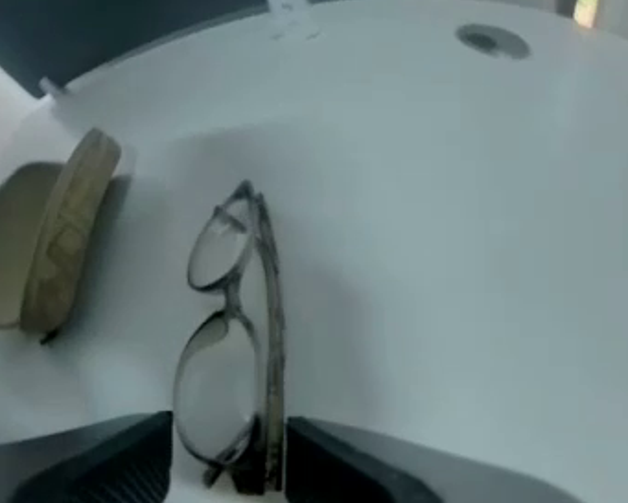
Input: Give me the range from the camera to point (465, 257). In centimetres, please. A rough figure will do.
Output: 13
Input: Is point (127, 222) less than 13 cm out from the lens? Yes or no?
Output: no
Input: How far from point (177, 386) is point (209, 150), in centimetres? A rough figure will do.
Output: 16
